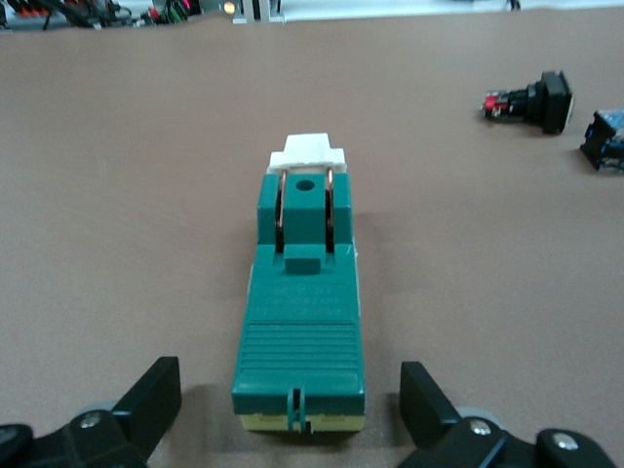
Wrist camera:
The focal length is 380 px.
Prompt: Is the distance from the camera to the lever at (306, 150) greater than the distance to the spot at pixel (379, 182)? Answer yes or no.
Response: no

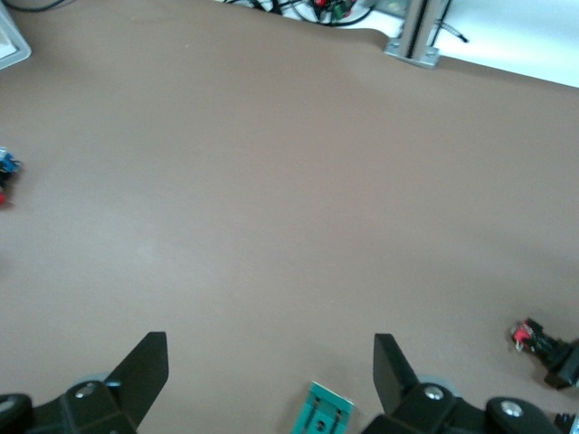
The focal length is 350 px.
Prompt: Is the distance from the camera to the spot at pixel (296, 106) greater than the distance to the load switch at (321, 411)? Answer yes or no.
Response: yes

